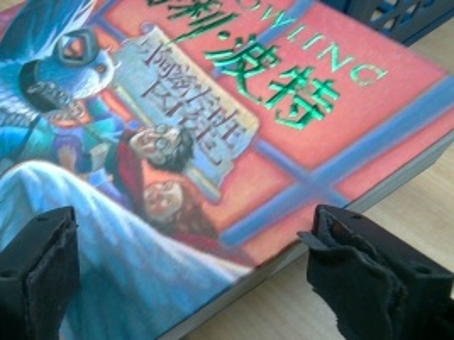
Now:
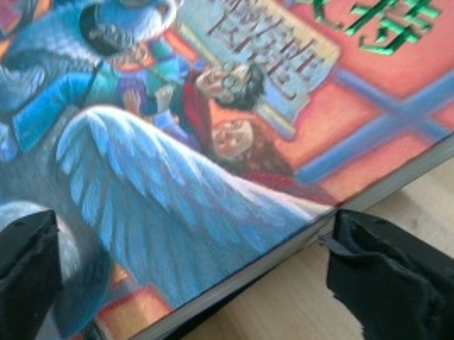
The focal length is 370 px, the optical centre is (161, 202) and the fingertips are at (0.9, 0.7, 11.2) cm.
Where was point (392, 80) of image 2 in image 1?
[302, 152]
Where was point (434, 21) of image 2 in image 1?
[335, 102]
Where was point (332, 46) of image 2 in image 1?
[253, 117]
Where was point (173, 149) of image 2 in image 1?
[107, 208]
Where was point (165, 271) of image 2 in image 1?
[95, 334]
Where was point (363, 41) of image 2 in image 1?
[278, 115]
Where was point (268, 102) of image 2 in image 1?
[197, 166]
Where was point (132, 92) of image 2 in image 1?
[68, 148]
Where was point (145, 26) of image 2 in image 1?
[83, 85]
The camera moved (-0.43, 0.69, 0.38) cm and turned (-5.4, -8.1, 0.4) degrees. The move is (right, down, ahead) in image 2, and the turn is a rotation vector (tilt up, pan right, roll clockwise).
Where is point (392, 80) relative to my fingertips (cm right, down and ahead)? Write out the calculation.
Match in image 1: (302, 152)
Lens distortion: small
Without the rotation = (302, 152) rotated by (5.4, 8.1, -0.4) degrees = (369, 110)
Shift in y = 110 - 80 = 30 px
Pixels from centre = 110 - 202 = -92 px
Depth = (focal length * move down - pixels from centre * move ahead) / shift = (370 * 0.69 - (-92) * 0.38) / 30 = (255.3 - (-34.96)) / 30 = 290.26 / 30 = 9.7 cm
Right of the camera = (x - centre x) * depth / focal length = (392 - 161) * 9.7 / 370 = 6.1 cm
Down from the camera = (y - centre y) * depth / focal length = (80 - 202) * 9.7 / 370 = -3.2 cm
Offset = (right, down, depth) - fingertips = (6.1, -3.2, 9.7) - (0.9, 0.7, 11.2) = (5.2, -3.9, -1.5) cm
Between the fingers? no
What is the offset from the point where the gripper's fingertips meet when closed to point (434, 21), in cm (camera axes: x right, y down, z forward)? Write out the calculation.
Match in image 1: (335, 102)
Lens distortion: small
Without the rotation = (335, 102) rotated by (5.4, 8.1, -0.4) degrees = (410, 52)
Shift in y = 52 - 21 = 31 px
Pixels from centre = 52 - 202 = -150 px
Depth = (focal length * move down - pixels from centre * move ahead) / shift = (370 * 0.69 - (-150) * 0.38) / 31 = (255.3 - (-57)) / 31 = 312.3 / 31 = 10.1 cm
Right of the camera = (x - centre x) * depth / focal length = (434 - 161) * 10.1 / 370 = 7.5 cm
Down from the camera = (y - centre y) * depth / focal length = (21 - 202) * 10.1 / 370 = -4.9 cm
Offset = (right, down, depth) - fingertips = (7.5, -4.9, 10.1) - (0.9, 0.7, 11.2) = (6.6, -5.6, -1.1) cm
Between the fingers? no
